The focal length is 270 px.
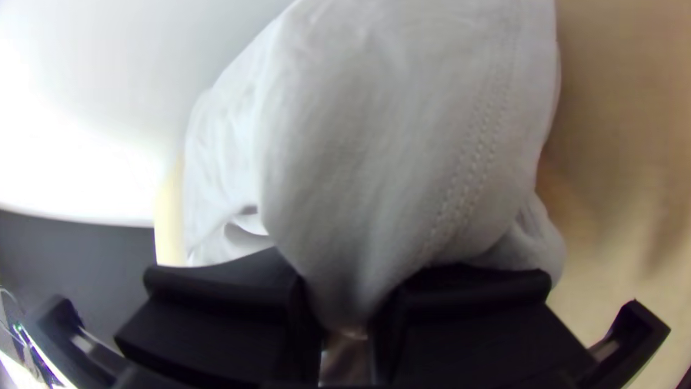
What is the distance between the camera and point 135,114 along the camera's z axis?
0.278 metres

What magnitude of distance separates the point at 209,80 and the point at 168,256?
1.437 ft

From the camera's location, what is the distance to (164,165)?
1.545 feet

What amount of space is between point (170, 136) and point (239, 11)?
286 millimetres

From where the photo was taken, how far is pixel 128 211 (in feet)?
2.619

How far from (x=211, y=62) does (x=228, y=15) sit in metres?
0.072

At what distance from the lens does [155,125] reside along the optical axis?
1.054 feet

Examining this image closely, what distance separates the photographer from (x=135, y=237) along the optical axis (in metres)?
1.302

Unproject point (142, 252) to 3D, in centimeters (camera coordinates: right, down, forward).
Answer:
(-130.8, 41.8, 132.0)

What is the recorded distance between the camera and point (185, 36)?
18.5 centimetres

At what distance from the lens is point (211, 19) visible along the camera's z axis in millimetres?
177

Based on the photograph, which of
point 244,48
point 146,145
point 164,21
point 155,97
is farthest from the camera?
point 146,145

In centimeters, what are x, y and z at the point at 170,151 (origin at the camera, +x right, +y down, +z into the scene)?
(-33.2, -7.3, 41.7)

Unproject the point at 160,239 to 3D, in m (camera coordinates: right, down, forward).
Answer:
(-0.487, 0.134, 0.570)

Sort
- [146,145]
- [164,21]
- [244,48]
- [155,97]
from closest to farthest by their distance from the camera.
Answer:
[164,21]
[244,48]
[155,97]
[146,145]

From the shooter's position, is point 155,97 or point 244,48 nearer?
point 244,48

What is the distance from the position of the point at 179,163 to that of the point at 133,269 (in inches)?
56.44

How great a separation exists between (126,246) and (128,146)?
54.74 inches

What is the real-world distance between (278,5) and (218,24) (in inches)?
2.38

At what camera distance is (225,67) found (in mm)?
247

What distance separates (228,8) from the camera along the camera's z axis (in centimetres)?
17.1

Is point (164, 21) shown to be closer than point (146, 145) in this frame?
Yes
